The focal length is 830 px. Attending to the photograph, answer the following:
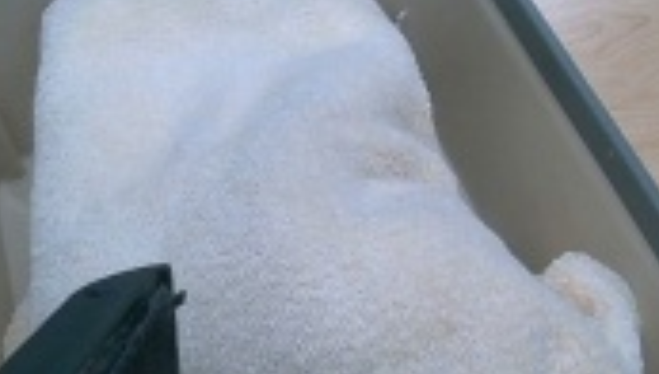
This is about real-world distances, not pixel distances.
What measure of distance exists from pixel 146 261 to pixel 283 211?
0.035 metres

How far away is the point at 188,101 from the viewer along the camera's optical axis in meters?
0.246

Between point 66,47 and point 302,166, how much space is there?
10.2 centimetres

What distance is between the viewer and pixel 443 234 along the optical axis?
0.187 m

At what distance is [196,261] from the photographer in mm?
183

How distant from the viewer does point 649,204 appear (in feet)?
0.741

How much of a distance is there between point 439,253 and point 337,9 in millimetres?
134

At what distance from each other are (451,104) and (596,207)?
9.0cm

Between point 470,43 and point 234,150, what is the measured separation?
124 mm

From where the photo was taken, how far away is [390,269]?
175 mm

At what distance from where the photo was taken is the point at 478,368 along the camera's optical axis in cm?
16.7

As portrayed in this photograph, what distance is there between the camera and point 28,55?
296 millimetres

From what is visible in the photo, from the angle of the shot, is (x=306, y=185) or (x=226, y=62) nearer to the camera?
(x=306, y=185)

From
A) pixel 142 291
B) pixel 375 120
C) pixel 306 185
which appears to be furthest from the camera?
pixel 375 120

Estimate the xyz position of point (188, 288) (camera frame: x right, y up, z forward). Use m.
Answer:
(-0.030, -0.022, 0.180)

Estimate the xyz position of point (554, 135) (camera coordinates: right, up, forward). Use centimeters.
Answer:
(7.1, 1.6, 26.0)

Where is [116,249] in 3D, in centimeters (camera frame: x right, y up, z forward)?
(-5.0, -1.5, 19.7)

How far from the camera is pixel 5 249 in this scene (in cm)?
30.0

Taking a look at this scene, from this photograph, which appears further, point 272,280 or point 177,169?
point 177,169

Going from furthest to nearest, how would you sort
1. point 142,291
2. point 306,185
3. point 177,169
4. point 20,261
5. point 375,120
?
point 20,261 > point 375,120 > point 177,169 > point 306,185 > point 142,291

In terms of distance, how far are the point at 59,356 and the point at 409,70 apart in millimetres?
203

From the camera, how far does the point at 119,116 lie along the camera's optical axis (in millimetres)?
238

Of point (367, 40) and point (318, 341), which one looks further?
point (367, 40)
